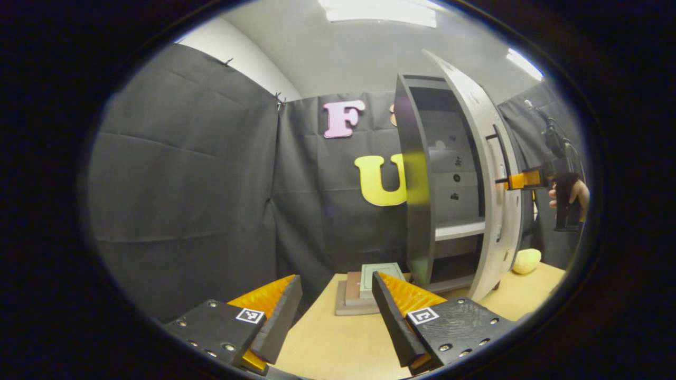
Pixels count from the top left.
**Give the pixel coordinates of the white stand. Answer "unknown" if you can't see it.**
unknown

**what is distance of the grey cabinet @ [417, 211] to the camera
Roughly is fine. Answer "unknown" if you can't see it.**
Around 563 mm.

